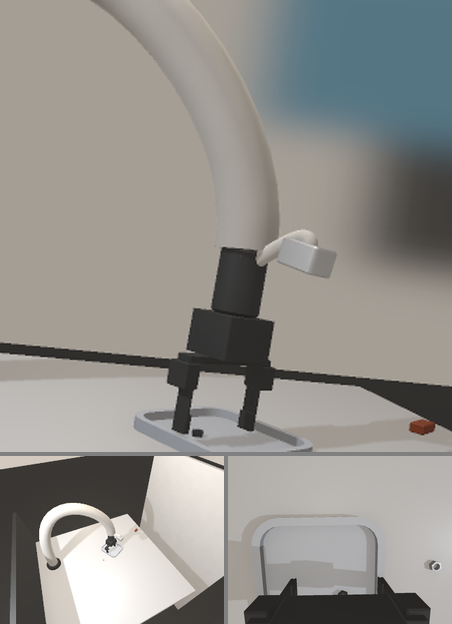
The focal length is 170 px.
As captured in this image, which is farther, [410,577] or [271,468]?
[410,577]

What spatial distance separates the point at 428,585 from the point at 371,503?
106 millimetres

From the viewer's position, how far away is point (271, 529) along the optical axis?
6.08 inches

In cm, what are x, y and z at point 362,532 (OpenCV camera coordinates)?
(2.2, -0.7, 16.1)

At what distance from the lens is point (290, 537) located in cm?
15.7

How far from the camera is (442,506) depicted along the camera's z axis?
6.52 inches

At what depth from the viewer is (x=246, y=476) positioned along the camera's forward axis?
14.9cm

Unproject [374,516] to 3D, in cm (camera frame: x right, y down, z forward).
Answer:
(3.3, -2.3, 16.2)

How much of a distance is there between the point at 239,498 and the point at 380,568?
146mm

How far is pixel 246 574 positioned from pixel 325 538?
0.086 meters

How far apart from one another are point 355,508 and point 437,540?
0.089m

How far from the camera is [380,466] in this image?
15.6 centimetres

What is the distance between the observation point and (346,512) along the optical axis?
0.160 meters

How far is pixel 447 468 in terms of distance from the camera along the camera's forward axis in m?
0.160

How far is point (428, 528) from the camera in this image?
16.8 centimetres

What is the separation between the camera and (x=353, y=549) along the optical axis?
0.163 meters

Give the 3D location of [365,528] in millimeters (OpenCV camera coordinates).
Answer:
(25, -11, 160)

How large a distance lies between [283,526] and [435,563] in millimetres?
154

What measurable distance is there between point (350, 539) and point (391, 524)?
43mm
